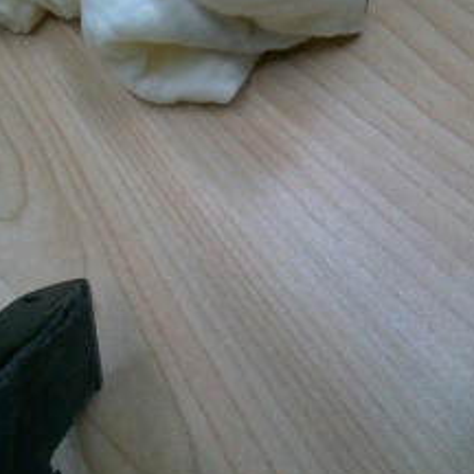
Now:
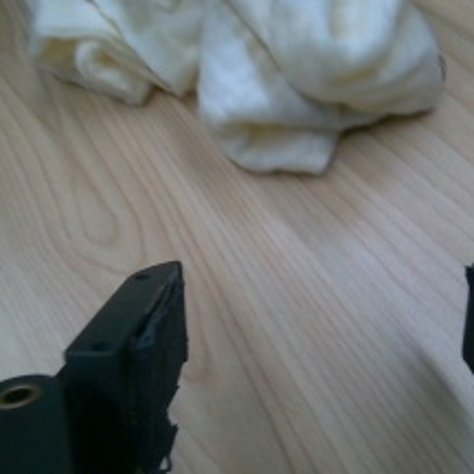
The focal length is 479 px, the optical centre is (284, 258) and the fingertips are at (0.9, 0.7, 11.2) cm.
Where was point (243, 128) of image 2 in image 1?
[138, 51]
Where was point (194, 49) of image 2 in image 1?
out of view
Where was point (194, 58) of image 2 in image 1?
out of view
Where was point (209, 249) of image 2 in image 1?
[103, 189]
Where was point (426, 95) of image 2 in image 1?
[349, 15]
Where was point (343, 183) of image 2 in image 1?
[258, 114]
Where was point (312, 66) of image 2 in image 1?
out of view
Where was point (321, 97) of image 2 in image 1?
[221, 9]
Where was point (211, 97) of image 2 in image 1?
[93, 10]
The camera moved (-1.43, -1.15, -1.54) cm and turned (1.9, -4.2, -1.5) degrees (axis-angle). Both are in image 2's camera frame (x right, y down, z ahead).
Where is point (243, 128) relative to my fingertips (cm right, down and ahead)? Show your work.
Same point in image 1: (138, 51)
Lens distortion: small
Without the rotation = (138, 51) rotated by (-1.9, 4.2, 1.5) degrees = (182, 70)
Shift in x = 182 - 243 = -61 px
Pixels from centre = 182 - 284 = -102 px
Depth = (focal length * move right - pixels from centre * move ahead) / shift = (479 * (-1.43) - (-102) * (-1.54)) / (-61) = (-684.97 - 157.08) / (-61) = -842.05 / (-61) = 13.8 cm
Right of the camera = (x - centre x) * depth / focal length = (243 - 284) * 13.8 / 479 = -1.2 cm
Down from the camera = (y - centre y) * depth / focal length = (128 - 258) * 13.8 / 479 = -3.7 cm
Offset = (right, down, depth) - fingertips = (-1.2, -3.7, 13.8) - (0.9, 0.7, 11.2) = (-2.1, -4.4, 2.6) cm
Is that point where the fingertips would close? no
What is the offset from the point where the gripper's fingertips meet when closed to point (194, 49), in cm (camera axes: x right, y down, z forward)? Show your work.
Same point in image 1: out of view, so can't triangulate
Depth ≈ 15.5 cm
Right of the camera = (x - centre x) * depth / focal length = (194 - 284) * 15.5 / 479 = -2.9 cm
Down from the camera = (y - centre y) * depth / focal length = (49 - 258) * 15.5 / 479 = -6.8 cm
Offset = (right, down, depth) - fingertips = (-2.9, -6.8, 15.5) - (0.9, 0.7, 11.2) = (-3.8, -7.5, 4.3) cm
Is that point where the fingertips would close? no
